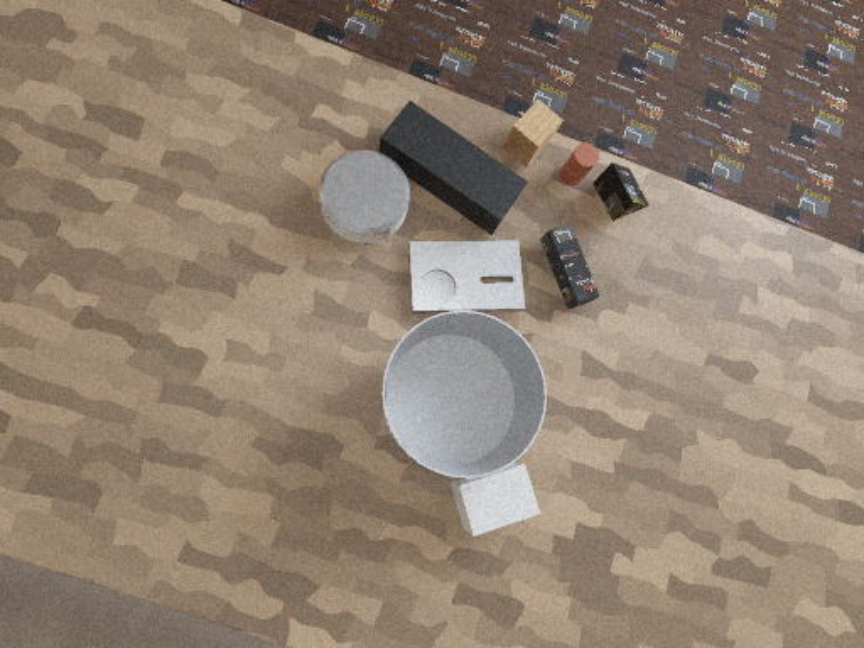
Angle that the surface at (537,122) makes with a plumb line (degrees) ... 90
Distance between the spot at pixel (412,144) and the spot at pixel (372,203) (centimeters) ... 7.1
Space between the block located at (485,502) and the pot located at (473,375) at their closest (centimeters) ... 0.6
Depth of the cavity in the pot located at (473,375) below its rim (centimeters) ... 6.9
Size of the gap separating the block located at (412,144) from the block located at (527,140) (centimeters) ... 3.6
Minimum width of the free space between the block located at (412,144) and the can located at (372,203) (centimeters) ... 0.8
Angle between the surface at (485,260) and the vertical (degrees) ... 90
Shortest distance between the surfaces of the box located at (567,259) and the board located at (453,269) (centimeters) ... 2.6
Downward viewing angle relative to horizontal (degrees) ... 75
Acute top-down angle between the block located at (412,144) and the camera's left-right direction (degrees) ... 34
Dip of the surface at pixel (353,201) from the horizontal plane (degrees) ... 0
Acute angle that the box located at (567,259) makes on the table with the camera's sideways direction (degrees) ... 70
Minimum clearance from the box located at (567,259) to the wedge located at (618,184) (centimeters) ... 5.9
